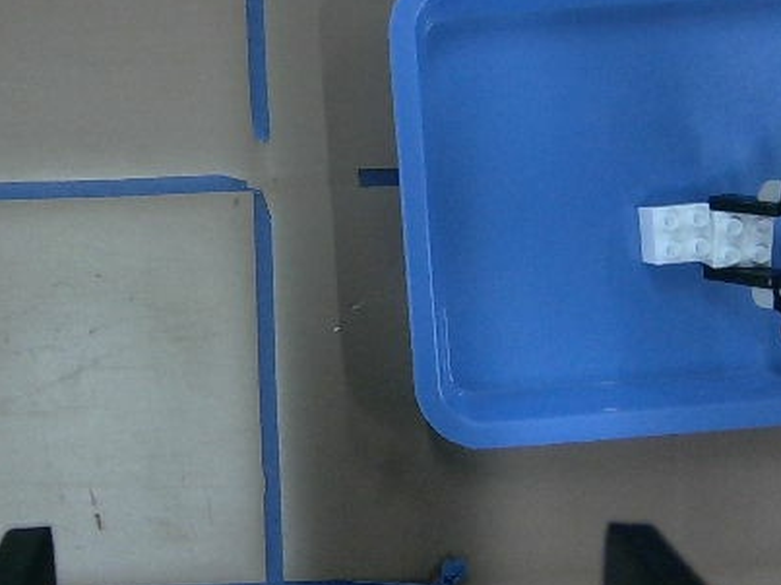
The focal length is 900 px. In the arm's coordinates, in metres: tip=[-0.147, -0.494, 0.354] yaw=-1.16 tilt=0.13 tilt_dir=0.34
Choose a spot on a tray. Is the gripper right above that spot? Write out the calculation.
Tray: pixel (454, 401)
Spot straight below the gripper: (286, 319)
Offset right in the picture ≈ 0.092 m
Offset up in the picture ≈ -0.044 m
Picture right, in the arm's axes = (cos(yaw), sin(yaw)) = (cos(-1.16), sin(-1.16)) = (0.399, -0.917)
Picture up, in the arm's axes = (-sin(yaw), cos(yaw)) = (0.917, 0.399)
Move = offset right × picture right + offset up × picture up = 0.092 × (0.399, -0.917) + (-0.044) × (0.917, 0.399) = (-0.004, -0.102) m
Target = tip + move = (-0.147, -0.494) + (-0.004, -0.102) = (-0.151, -0.596) m
Distance to move = √((-0.004)² + (-0.102)²) = 0.102 m
Lined up (within 0.02 m)? 0.102 ≥ 0.02, so no
